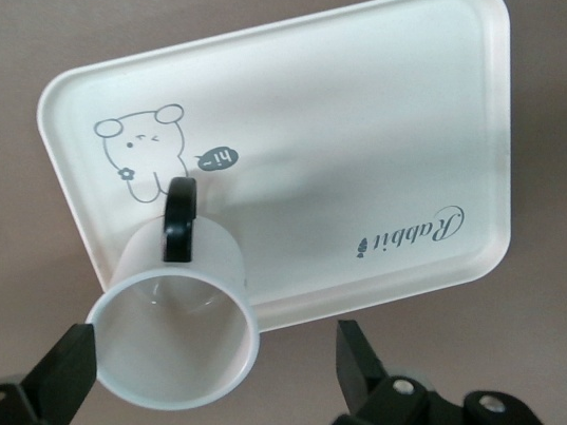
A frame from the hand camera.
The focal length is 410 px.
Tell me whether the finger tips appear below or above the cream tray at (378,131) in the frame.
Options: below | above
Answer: below
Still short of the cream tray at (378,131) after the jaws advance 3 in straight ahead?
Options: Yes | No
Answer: Yes
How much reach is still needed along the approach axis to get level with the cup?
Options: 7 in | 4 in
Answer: 4 in
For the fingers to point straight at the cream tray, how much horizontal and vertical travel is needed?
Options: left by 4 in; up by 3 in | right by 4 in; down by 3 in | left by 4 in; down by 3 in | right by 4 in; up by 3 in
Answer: right by 4 in; up by 3 in
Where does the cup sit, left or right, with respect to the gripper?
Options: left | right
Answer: left
